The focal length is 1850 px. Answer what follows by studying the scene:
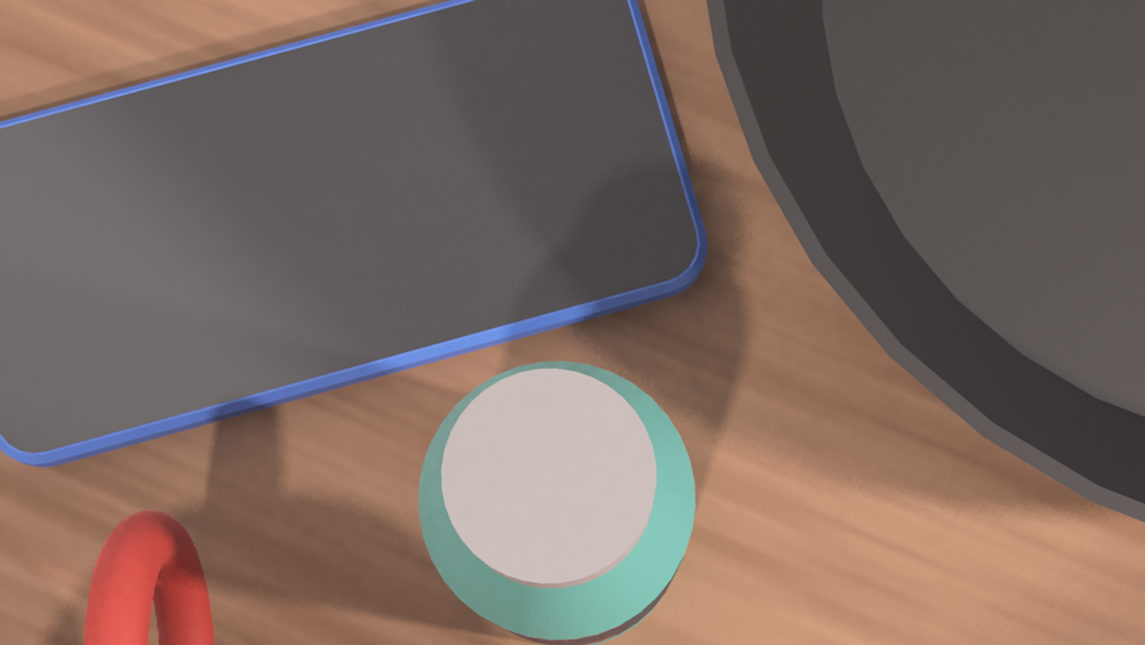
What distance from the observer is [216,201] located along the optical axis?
14.37 inches

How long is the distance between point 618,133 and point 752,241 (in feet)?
0.113

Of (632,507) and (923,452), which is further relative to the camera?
(923,452)

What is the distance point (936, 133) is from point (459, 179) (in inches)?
3.75

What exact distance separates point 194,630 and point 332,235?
0.268 feet

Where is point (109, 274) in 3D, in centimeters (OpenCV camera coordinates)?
(-9.1, -0.9, 36.3)

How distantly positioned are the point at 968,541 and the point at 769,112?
9.3 centimetres

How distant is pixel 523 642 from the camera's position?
1.165ft

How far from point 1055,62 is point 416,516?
156 millimetres

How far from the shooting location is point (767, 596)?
356mm

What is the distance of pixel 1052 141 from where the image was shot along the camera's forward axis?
1.205ft

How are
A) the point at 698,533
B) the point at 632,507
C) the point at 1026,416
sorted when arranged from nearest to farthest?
the point at 632,507, the point at 1026,416, the point at 698,533

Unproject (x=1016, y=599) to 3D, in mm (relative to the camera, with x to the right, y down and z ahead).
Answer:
(85, 53, 354)

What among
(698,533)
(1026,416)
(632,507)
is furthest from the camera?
(698,533)

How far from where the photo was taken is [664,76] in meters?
0.376

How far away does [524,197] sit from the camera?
14.32 inches

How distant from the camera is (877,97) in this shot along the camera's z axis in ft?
1.214

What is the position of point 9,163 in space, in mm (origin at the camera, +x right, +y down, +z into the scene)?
(-112, -32, 368)

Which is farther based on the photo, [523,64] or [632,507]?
[523,64]

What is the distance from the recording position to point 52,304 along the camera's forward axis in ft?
1.188

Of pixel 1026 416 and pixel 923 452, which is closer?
pixel 1026 416

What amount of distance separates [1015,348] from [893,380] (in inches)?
0.95

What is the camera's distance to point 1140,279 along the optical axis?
0.362 m
